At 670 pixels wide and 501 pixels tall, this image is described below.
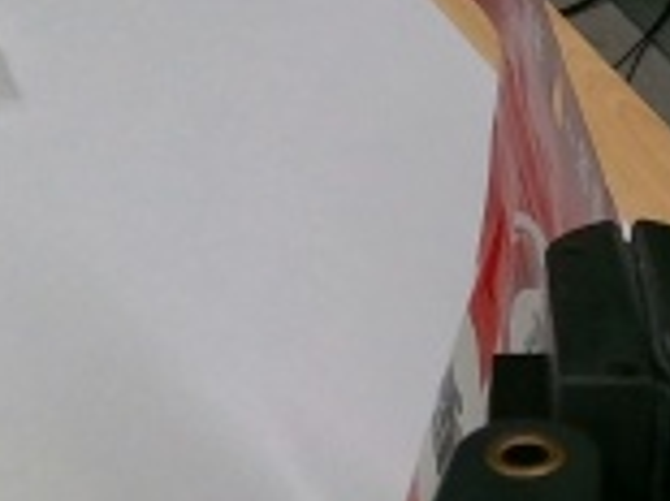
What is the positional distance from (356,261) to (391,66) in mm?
125

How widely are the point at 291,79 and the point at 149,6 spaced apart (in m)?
0.091

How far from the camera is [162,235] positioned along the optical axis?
45.5 centimetres

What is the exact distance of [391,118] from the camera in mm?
492

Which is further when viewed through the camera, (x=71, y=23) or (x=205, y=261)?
(x=71, y=23)

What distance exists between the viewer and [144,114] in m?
0.494

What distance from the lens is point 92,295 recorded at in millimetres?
438

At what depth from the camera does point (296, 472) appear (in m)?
0.392

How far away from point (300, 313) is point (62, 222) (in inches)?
4.56

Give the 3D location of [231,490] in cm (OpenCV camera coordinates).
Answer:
(-3.8, 9.4, 38.9)

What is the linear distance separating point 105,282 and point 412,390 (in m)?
0.142

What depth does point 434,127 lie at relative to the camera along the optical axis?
48.9 centimetres

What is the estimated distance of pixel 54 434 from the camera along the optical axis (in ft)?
1.327

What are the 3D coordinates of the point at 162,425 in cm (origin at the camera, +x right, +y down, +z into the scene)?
(-6.7, 7.1, 40.5)

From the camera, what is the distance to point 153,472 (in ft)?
1.293

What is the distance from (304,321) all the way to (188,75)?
6.16 inches

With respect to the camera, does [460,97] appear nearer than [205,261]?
No

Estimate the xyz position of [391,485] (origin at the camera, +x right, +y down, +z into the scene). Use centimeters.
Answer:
(2.4, 9.6, 38.8)

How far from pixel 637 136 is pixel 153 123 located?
0.837 ft

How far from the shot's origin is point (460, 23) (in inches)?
21.51
